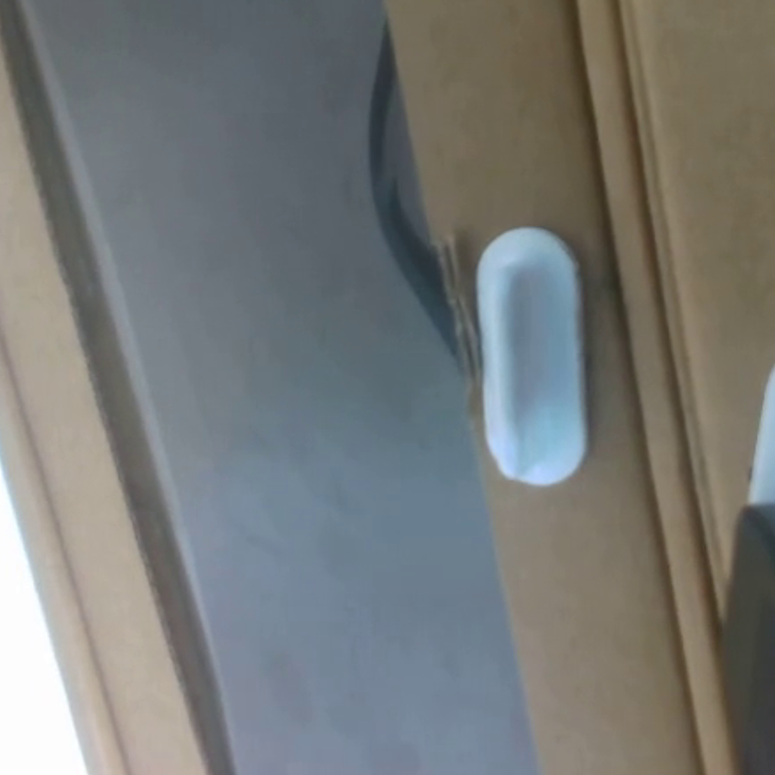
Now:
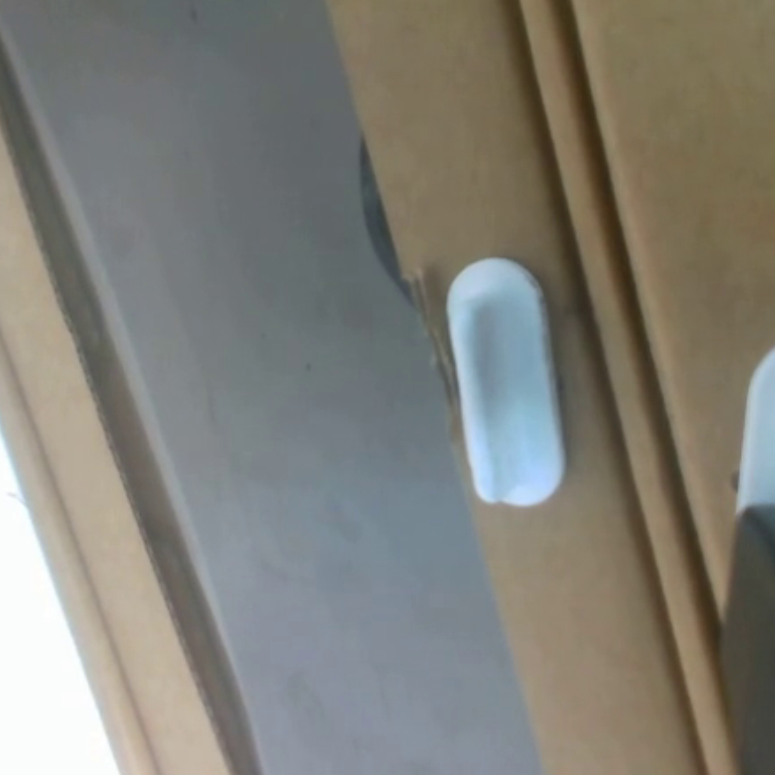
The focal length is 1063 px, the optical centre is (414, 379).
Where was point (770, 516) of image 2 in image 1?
on the gripper
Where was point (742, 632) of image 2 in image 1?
on the gripper
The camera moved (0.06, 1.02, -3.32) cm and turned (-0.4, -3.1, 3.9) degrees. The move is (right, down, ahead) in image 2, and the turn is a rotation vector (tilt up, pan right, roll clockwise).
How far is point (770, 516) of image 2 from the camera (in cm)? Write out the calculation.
Match in image 1: it moves with the camera, so can't triangulate
Estimated depth: about 10.7 cm
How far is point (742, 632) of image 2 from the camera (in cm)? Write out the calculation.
Match in image 1: it moves with the camera, so can't triangulate
Estimated depth: about 10.7 cm
